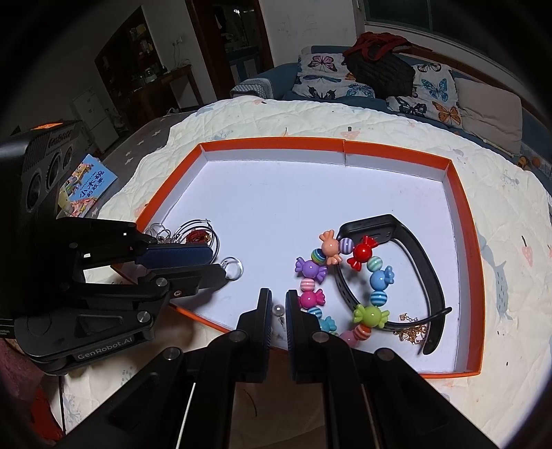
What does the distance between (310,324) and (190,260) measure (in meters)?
0.106

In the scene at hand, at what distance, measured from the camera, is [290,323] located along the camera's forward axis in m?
0.091

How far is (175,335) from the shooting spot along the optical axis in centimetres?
14.1

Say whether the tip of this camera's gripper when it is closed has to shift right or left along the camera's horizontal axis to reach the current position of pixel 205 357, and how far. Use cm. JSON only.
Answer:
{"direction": "left", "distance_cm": 2.7}

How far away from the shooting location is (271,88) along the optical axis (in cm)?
106.6

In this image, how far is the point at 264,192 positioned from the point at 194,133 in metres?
0.232

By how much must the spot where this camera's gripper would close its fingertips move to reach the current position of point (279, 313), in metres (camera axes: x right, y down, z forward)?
(0.001, 0.012, 0.005)

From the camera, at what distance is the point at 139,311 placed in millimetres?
86

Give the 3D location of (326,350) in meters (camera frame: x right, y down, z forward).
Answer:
(0.019, 0.041, 0.070)

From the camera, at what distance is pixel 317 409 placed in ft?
0.312

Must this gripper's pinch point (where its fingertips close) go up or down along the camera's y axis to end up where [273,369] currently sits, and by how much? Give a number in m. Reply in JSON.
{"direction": "down", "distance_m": 0.045}

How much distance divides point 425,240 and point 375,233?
0.051m

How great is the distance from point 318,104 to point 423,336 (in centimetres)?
36.1

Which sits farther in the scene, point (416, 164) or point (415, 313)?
point (416, 164)

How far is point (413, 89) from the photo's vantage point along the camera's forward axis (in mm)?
873

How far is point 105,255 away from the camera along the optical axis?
11.3 centimetres

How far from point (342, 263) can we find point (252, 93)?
123.3 centimetres

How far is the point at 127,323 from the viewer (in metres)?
0.076

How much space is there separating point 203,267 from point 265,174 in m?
0.128

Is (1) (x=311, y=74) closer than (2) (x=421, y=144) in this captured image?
No

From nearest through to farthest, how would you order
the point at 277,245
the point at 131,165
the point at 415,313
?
the point at 415,313, the point at 277,245, the point at 131,165

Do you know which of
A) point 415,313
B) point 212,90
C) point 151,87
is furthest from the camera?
point 212,90

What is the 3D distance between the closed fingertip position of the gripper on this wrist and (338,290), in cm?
4.1

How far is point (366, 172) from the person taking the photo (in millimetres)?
193

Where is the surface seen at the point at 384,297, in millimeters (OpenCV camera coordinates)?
(55, 30, 96)

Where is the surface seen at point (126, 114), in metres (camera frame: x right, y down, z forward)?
(-1.961, -1.619, 1.877)

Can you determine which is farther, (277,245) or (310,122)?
(310,122)
